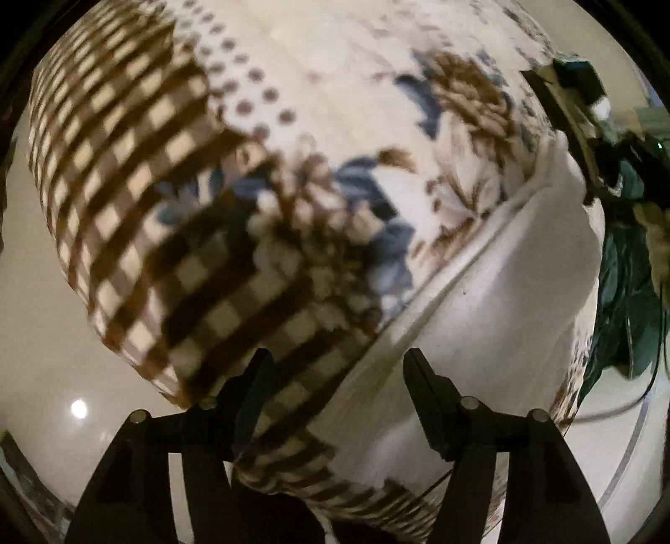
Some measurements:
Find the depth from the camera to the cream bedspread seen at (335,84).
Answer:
13 centimetres
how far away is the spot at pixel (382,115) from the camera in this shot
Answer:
14 centimetres
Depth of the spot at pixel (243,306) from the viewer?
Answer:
12 centimetres
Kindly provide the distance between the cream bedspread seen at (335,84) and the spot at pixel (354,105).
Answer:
2 centimetres
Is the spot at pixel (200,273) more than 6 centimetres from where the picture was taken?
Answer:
yes
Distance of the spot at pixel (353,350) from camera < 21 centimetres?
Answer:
yes
